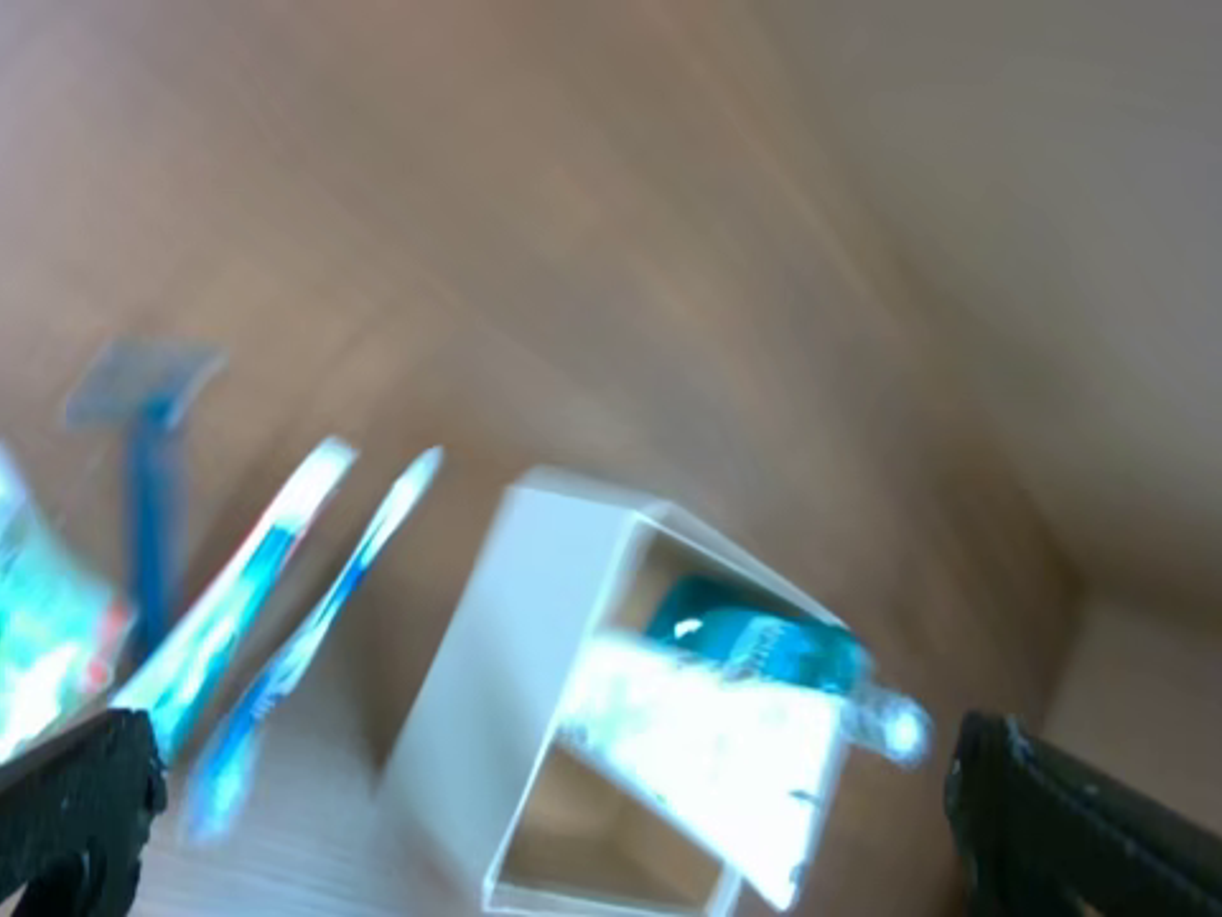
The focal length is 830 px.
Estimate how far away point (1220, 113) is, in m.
0.400
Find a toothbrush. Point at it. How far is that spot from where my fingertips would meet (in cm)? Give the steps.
Where the fingertips would meet: pixel (549, 752), depth ≈ 9.5 cm
Toothbrush: pixel (225, 773), depth ≈ 38.0 cm
Forward = object depth - fingertip depth = 38.0 - 9.5 = 28.5 cm
Right of the fingertips ≈ -15.3 cm
Down from the fingertips ≈ 11.1 cm
Straight-line distance = √(forward² + right² + down²) = √(28.5² + (-15.3)² + 11.1²) = 34.2 cm
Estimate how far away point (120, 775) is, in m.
0.088
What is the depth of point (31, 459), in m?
0.314
